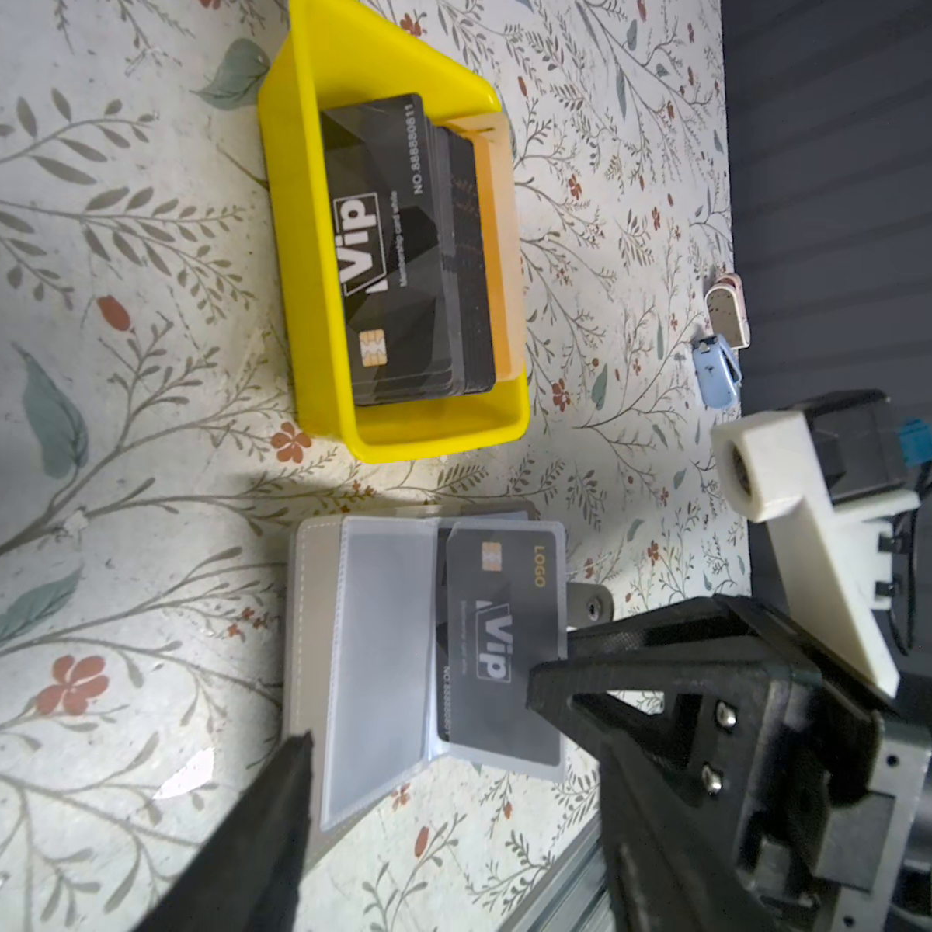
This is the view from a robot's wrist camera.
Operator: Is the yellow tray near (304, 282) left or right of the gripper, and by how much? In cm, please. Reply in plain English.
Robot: 4.4cm left or so.
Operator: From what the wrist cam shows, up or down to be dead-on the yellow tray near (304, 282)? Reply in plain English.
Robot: Up, as the camera sees it.
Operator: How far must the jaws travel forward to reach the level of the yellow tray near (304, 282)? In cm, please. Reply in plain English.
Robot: 10.7cm from the fingertips.
